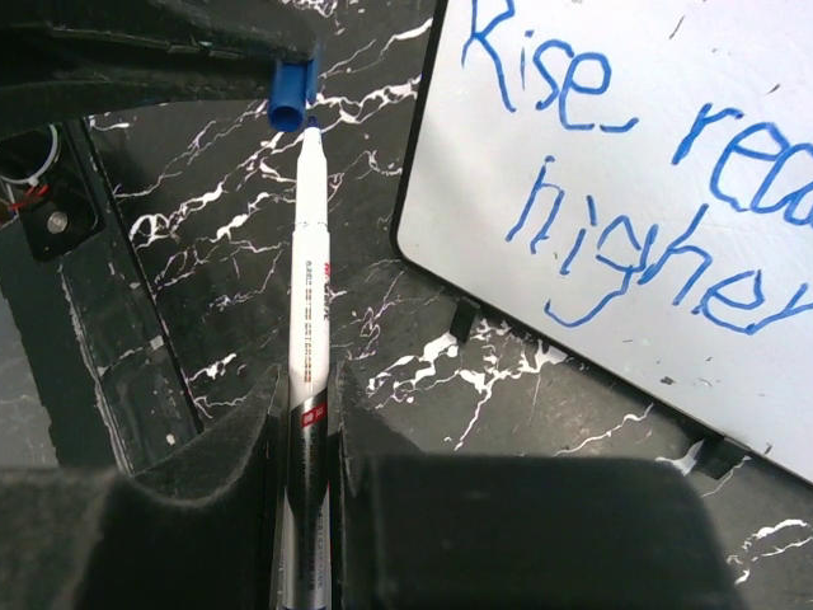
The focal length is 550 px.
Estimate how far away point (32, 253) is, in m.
0.474
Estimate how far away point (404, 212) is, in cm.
34.3
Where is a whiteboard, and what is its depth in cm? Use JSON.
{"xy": [639, 200], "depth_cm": 25.2}
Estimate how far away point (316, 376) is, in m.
0.134
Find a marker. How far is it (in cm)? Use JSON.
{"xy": [305, 517], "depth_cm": 12.2}
